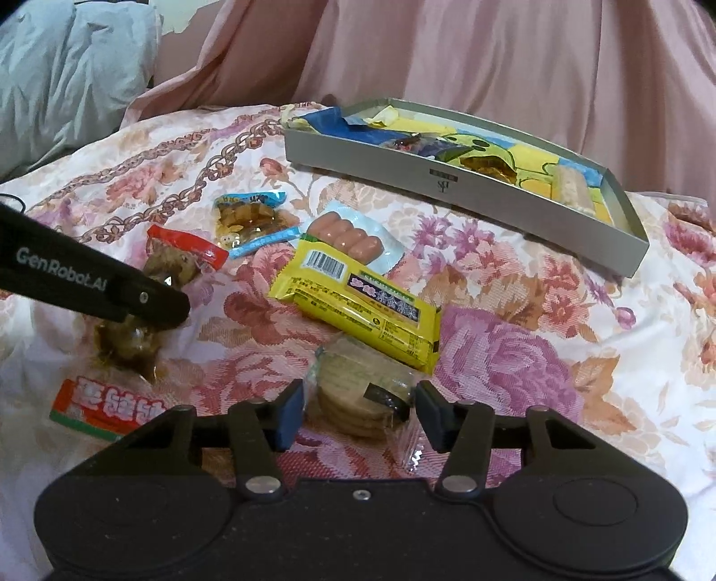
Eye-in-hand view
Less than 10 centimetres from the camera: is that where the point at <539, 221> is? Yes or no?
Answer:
no
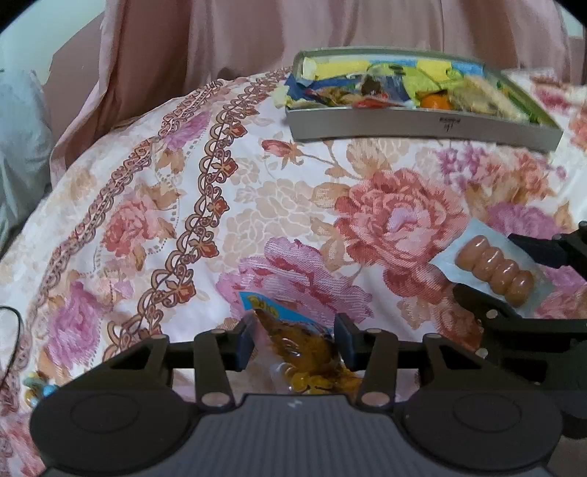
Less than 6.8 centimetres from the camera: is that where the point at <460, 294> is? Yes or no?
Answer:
no
